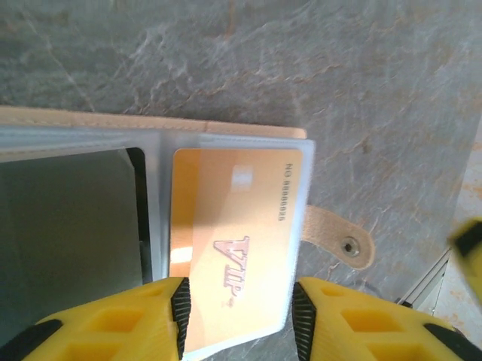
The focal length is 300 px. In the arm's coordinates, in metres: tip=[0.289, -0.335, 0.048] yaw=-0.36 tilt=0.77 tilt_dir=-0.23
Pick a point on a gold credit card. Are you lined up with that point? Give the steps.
Gold credit card: at (233, 233)
Going straight down, the gripper lands at: (195, 258)
Gap right in the picture ≈ 0.017 m
Gap up in the picture ≈ 0.006 m
Picture right, in the arm's axes = (cos(yaw), sin(yaw)) = (cos(-0.36), sin(-0.36)) = (0.936, -0.352)
Picture up, in the arm's axes = (-sin(yaw), cos(yaw)) = (0.352, 0.936)
Move = gap right · picture right + gap up · picture up = 0.017 · (0.936, -0.352) + 0.006 · (0.352, 0.936) = (0.018, 0.000) m
New position = tip + move = (0.289, -0.335) + (0.018, 0.000) = (0.307, -0.335) m
Distance to move = √(0.018² + 0.000²) = 0.018 m
Lined up (within 0.02 m)? 0.018 < 0.02, so yes
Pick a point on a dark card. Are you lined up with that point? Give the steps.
Dark card: at (137, 217)
Going straight down, the gripper lands at: (195, 258)
Gap right in the picture ≈ -0.015 m
Gap up in the picture ≈ 0.020 m
Picture right, in the arm's axes = (cos(yaw), sin(yaw)) = (cos(-0.36), sin(-0.36)) = (0.936, -0.352)
Picture up, in the arm's axes = (-sin(yaw), cos(yaw)) = (0.352, 0.936)
Move = gap right · picture right + gap up · picture up = -0.015 · (0.936, -0.352) + 0.020 · (0.352, 0.936) = (-0.007, 0.024) m
New position = tip + move = (0.289, -0.335) + (-0.007, 0.024) = (0.282, -0.311) m
Distance to move = √((-0.007)² + 0.024²) = 0.025 m
Lined up (within 0.02 m)? 0.025 ≥ 0.02, so no
